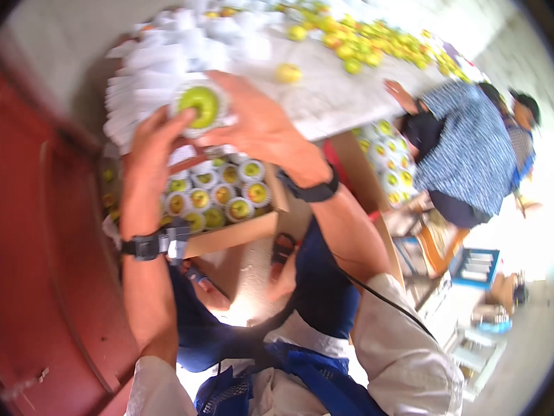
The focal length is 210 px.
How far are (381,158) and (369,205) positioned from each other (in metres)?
0.190

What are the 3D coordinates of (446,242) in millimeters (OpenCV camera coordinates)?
(740, 141, 699)

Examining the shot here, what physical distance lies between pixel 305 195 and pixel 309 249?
0.216m

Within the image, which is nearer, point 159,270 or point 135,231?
point 135,231

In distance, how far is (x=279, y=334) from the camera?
43.4 centimetres

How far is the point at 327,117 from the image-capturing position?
1.684 ft

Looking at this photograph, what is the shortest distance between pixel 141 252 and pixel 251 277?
2.003 feet

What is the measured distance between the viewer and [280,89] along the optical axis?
0.507 m

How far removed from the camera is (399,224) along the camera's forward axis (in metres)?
0.979

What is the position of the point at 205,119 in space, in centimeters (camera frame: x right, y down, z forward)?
(-10.0, -12.6, 27.0)

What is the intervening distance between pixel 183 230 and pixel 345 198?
0.726ft

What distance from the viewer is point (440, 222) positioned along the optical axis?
2.327 ft

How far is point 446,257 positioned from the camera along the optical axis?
0.668 meters

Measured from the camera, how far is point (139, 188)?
0.710ft

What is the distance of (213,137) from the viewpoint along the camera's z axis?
259mm

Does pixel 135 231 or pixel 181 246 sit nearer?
pixel 135 231

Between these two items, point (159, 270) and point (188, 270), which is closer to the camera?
point (159, 270)

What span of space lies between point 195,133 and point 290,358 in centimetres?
41.1

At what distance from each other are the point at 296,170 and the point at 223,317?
0.725 metres

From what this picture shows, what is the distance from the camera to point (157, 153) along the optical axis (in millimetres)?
219

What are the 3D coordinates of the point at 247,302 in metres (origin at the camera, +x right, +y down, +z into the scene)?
(-0.111, 0.368, 0.768)

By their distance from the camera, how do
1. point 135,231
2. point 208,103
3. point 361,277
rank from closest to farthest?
point 135,231 → point 208,103 → point 361,277

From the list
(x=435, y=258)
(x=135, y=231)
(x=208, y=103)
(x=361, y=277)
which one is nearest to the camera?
(x=135, y=231)
